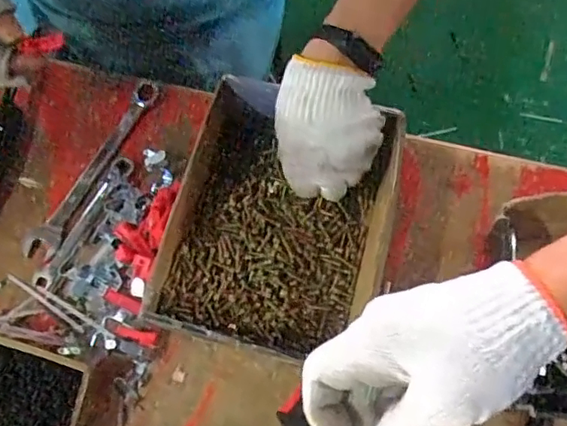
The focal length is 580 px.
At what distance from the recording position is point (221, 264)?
1.801ft

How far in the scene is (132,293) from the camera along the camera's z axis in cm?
55.1

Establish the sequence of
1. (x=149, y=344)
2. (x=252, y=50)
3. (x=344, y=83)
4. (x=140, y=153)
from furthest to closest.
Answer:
(x=252, y=50), (x=140, y=153), (x=149, y=344), (x=344, y=83)

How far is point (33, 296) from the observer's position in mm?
565

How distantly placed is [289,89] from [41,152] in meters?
0.300

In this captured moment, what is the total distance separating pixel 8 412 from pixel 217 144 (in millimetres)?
314

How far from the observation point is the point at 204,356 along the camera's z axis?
0.544 meters

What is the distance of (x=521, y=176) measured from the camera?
596mm

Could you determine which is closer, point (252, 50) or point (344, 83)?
point (344, 83)

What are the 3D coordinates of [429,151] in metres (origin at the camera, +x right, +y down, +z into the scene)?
(0.153, -0.065, 0.607)

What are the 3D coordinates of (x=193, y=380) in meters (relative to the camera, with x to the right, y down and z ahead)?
(-0.084, 0.157, 0.540)

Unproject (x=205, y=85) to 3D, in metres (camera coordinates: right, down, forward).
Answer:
(-0.100, -0.164, 0.740)

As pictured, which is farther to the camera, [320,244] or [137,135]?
[137,135]

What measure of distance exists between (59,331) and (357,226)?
0.998 feet

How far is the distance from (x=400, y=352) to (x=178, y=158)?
38.2 cm

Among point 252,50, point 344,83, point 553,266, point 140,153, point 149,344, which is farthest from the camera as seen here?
point 252,50

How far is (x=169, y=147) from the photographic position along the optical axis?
2.036 ft

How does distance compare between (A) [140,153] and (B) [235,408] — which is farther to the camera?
(A) [140,153]

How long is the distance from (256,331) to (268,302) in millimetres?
32

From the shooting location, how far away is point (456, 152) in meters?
0.605

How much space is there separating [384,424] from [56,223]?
0.406 meters

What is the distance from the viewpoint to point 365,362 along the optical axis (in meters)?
0.309

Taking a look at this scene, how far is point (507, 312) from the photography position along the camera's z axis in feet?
0.970
